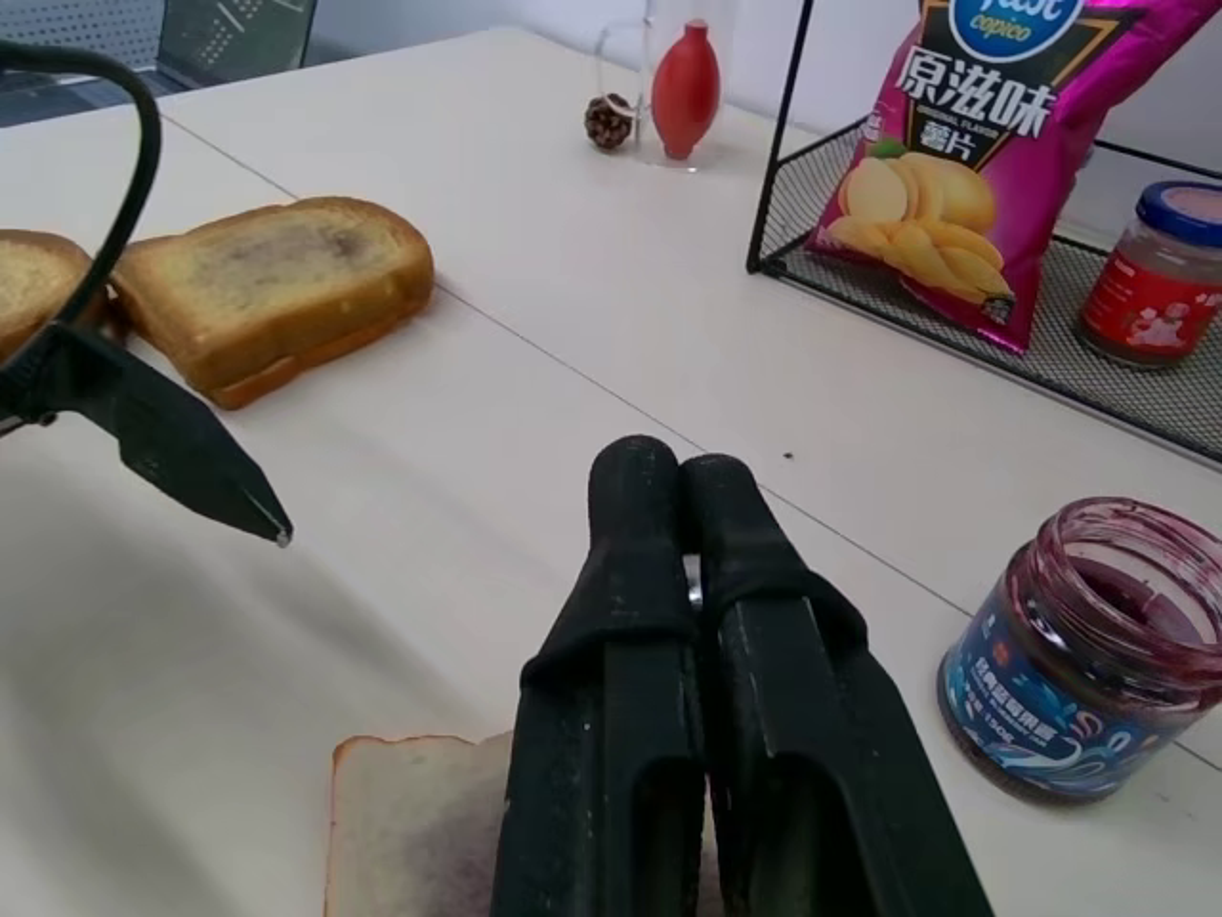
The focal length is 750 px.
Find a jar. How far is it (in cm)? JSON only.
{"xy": [1096, 642], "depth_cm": 18.5}
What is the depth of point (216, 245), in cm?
35.9
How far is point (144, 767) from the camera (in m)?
0.207
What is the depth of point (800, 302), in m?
0.423
